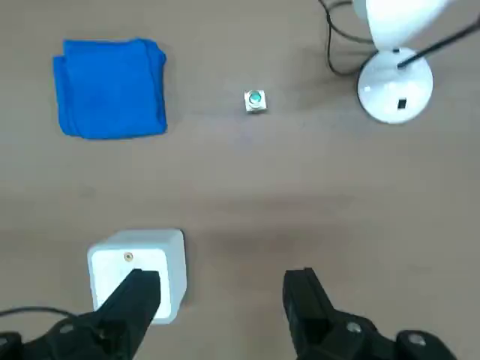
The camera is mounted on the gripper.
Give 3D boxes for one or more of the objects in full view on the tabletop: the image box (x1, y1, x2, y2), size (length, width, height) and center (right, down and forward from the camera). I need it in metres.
- blue folded cloth: [53, 39, 166, 140]; [0.210, 0.182, 0.037]; [-0.252, -0.174, 0.566] m

